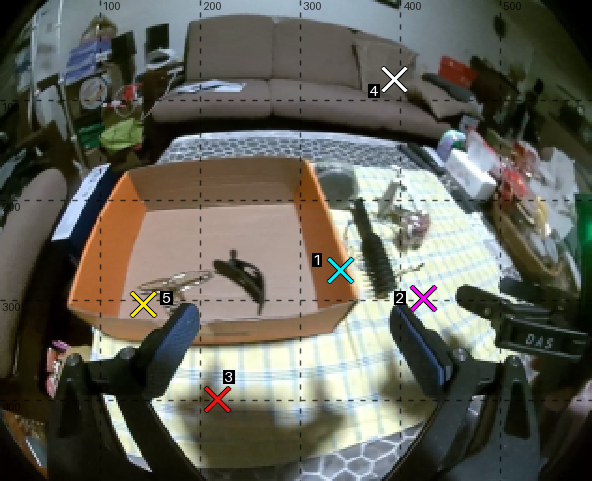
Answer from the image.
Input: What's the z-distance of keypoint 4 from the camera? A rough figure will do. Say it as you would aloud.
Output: One hundred twenty-nine centimetres
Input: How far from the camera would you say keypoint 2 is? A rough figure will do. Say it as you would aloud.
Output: Thirty centimetres
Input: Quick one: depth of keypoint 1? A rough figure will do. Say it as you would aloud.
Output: Twenty-two centimetres
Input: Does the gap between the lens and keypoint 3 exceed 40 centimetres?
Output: No
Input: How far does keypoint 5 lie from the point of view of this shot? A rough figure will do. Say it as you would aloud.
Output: Twenty-four centimetres
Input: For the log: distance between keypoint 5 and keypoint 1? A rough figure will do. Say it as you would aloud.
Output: Twenty-five centimetres
